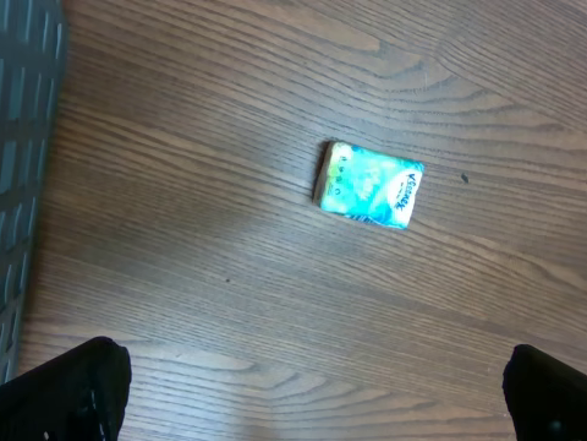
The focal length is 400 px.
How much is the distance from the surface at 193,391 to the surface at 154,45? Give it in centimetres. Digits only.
27.5
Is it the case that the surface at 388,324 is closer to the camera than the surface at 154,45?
No
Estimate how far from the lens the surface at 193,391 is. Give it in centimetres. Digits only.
34.0
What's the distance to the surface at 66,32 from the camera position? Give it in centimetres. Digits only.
27.2
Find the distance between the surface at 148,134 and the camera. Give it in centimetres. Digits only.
29.7
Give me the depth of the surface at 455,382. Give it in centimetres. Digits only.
37.6
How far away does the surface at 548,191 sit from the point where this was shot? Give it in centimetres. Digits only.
35.1
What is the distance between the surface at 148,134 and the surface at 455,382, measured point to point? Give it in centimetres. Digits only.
35.3
